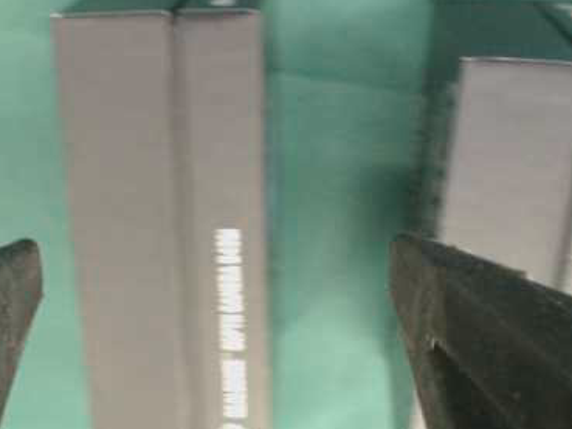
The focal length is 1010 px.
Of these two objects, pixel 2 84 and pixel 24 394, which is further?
pixel 24 394

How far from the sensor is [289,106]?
1.153 feet

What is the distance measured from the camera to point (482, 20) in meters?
0.305

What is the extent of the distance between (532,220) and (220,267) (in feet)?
0.278

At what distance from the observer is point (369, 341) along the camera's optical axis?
0.385m

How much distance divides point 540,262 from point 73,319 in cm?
19.0

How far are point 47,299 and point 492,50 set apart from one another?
0.201 meters

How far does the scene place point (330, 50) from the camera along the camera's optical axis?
0.343 meters

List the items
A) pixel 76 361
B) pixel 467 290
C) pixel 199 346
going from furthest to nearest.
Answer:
pixel 76 361 → pixel 199 346 → pixel 467 290

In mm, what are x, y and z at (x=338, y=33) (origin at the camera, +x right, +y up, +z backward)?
(18, 61, -341)

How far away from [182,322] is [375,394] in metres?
0.131

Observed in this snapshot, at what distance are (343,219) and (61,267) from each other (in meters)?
0.108

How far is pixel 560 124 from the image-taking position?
25.9cm

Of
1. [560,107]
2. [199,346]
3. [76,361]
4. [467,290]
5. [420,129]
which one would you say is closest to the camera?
[467,290]

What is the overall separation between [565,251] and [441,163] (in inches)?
1.57

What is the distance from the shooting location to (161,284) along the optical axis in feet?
0.924

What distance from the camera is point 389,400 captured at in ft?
1.289

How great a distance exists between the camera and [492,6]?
12.76 inches

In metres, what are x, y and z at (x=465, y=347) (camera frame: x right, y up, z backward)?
(0.022, -0.016, -0.124)

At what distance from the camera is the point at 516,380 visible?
10.7 centimetres

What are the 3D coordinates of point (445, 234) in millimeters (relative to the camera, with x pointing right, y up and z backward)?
(42, -5, -272)

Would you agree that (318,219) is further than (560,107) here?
Yes

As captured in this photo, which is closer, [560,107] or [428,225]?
[560,107]
